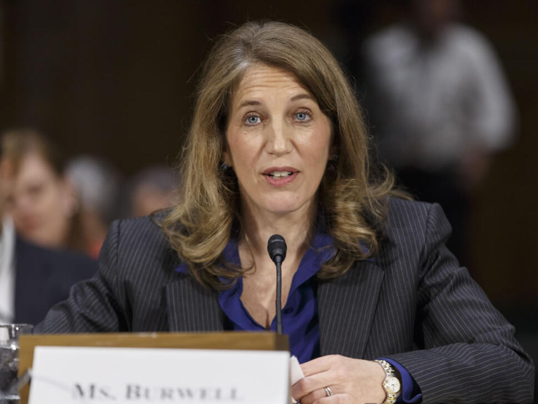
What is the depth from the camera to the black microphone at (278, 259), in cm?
387.3
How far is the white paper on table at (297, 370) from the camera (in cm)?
322.3
